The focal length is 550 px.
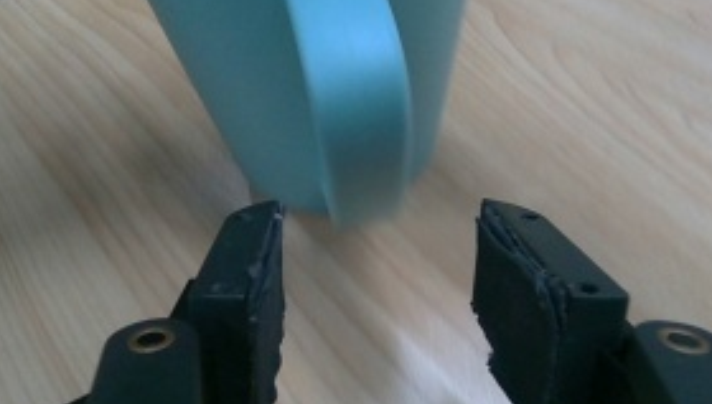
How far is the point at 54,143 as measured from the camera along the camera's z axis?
0.691 ft

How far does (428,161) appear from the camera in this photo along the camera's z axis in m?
0.187

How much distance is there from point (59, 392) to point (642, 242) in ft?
0.565

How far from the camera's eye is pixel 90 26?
25.6 cm

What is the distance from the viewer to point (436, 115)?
171 millimetres

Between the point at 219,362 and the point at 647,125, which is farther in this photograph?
the point at 647,125

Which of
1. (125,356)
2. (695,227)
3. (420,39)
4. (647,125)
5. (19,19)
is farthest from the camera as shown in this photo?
(19,19)

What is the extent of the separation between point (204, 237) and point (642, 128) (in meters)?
0.150

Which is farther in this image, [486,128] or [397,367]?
[486,128]

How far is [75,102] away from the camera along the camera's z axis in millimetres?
225

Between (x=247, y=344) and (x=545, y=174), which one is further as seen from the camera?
(x=545, y=174)

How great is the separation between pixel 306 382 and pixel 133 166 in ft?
0.347

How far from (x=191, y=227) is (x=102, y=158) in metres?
0.052

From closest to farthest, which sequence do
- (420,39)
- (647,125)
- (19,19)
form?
(420,39) → (647,125) → (19,19)

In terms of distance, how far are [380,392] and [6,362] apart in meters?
0.111

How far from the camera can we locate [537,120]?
0.642 feet

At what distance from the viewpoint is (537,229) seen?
3.57 inches

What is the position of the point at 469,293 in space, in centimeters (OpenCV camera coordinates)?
(3.2, 2.6, 15.9)

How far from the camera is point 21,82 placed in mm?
236

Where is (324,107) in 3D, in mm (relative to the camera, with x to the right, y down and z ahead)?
(-5, -15, 91)

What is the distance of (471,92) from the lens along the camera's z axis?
207mm

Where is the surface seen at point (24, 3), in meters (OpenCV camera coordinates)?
(-0.169, -0.101, 0.274)

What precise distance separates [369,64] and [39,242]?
6.10 inches
